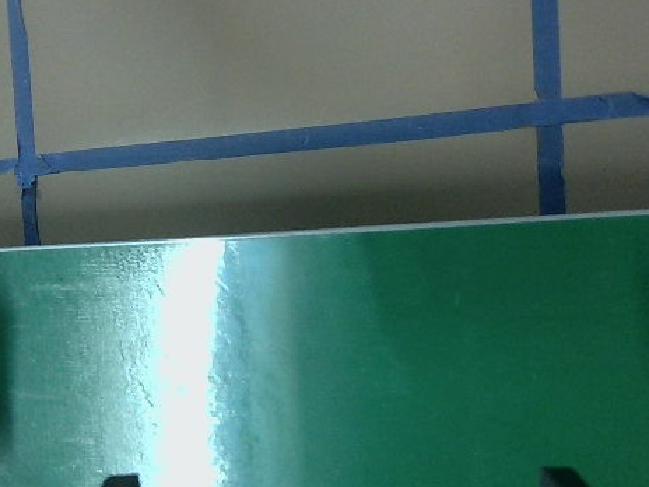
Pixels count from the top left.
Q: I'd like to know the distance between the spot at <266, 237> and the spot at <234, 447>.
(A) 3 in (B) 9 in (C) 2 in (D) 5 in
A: A
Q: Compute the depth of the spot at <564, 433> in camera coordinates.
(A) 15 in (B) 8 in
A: B
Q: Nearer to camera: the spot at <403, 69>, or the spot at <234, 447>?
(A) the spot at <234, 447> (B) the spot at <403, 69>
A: A
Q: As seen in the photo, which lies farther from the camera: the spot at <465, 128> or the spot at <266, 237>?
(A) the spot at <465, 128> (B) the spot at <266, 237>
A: A
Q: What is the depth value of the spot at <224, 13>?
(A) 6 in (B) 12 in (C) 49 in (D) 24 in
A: B
